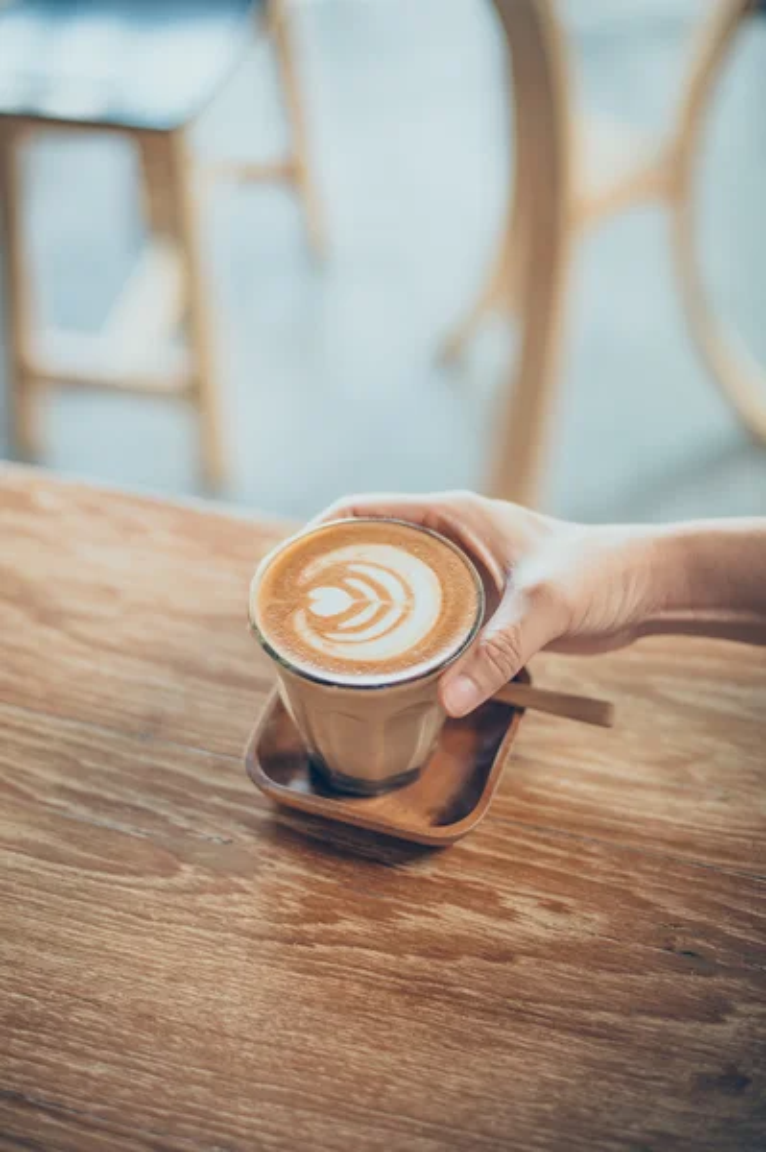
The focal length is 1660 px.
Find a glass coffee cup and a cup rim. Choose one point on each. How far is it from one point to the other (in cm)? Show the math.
Glass coffee cup: at (365, 642), depth ≈ 62.1 cm
Cup rim: at (348, 678), depth ≈ 60.0 cm
Gap in the image plane ≈ 1.4 cm
Depth gap = 62.1 - 60.0 = 2.1 cm
Straight-line distance = √(gap in the image plane² + depth gap²) = √(1.4² + 2.1²) = 2.5 cm
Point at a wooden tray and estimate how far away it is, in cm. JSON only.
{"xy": [402, 807], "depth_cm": 64.4}
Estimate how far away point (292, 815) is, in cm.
65.2
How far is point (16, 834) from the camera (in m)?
0.65
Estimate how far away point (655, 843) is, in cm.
64.6
